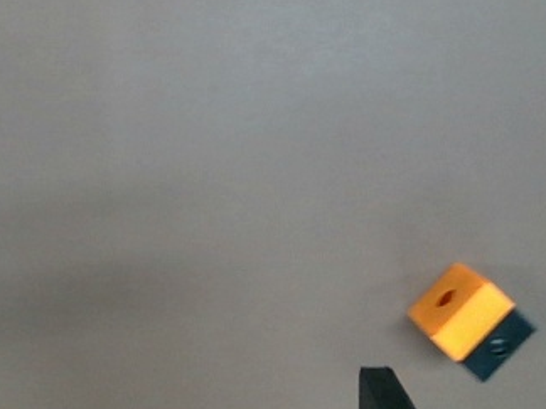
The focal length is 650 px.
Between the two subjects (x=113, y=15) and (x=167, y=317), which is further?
(x=167, y=317)

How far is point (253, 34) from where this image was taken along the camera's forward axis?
24.16 inches

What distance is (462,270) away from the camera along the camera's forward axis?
0.65 m

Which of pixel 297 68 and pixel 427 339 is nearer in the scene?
pixel 297 68

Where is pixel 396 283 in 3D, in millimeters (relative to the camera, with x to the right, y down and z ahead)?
(121, 77, 670)

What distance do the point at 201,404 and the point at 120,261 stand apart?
0.17 metres

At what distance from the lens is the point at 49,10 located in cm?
59.0

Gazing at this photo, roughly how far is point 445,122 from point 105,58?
1.099ft

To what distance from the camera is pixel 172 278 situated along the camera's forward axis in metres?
0.65

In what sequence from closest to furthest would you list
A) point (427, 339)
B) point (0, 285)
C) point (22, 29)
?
point (22, 29)
point (0, 285)
point (427, 339)

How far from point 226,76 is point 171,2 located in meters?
0.09

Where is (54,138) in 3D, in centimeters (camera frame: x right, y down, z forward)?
(-21.1, -6.3, 61.2)

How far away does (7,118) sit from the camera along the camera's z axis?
0.60 m

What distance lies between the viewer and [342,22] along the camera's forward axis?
0.62 metres

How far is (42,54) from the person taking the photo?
597mm

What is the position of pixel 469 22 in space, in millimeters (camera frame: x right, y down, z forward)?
(188, -176, 633)

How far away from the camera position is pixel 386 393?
141mm

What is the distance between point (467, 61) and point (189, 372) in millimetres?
410

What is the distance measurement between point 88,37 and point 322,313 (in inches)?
13.96

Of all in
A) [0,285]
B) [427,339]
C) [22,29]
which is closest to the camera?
[22,29]

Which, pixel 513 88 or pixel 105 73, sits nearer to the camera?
pixel 105 73

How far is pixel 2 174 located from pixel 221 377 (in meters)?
0.30

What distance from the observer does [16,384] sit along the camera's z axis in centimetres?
64.8
